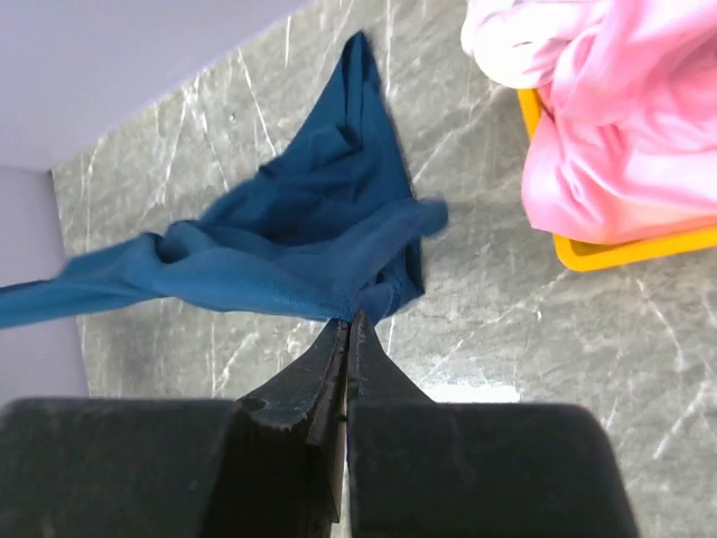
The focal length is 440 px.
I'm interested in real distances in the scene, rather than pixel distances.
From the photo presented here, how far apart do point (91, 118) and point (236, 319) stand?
427mm

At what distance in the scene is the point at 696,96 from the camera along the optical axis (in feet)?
0.991

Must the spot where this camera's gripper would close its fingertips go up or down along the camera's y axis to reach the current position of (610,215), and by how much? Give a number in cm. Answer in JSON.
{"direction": "up", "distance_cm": 5.9}

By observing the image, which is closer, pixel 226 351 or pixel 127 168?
pixel 226 351

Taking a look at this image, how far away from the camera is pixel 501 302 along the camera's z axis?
1.470 feet

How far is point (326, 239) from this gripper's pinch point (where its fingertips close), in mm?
374

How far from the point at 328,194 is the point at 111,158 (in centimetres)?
47.8

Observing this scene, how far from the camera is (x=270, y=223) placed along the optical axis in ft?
1.814

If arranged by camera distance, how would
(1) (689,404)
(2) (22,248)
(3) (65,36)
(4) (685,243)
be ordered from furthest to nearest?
(2) (22,248), (3) (65,36), (1) (689,404), (4) (685,243)

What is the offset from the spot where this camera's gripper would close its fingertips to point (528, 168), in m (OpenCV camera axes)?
(0.137, -0.099, 0.211)

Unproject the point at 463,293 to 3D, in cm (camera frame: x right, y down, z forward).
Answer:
(10.1, 2.8, 46.7)

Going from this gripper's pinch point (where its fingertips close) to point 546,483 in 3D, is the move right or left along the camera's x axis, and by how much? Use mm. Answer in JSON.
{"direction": "right", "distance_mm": 18}

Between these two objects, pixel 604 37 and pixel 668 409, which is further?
pixel 668 409

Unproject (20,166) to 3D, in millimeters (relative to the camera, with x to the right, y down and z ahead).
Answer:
(-678, -196, 851)

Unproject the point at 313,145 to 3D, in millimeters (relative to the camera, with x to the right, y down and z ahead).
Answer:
(-65, -146, 527)

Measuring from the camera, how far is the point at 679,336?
37.4 cm

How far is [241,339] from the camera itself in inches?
24.86

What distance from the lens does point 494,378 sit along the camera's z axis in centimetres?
45.5

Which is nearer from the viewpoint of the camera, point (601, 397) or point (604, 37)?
point (604, 37)

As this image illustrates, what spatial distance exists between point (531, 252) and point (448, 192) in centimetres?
10.6

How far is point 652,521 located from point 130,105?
33.96 inches

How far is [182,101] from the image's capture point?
66.6 cm

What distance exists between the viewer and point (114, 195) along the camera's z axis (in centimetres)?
76.6

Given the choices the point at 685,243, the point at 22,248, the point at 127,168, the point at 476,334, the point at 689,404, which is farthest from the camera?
the point at 22,248

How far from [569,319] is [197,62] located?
0.592m

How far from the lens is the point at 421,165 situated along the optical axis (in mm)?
482

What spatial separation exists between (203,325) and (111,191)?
316 millimetres
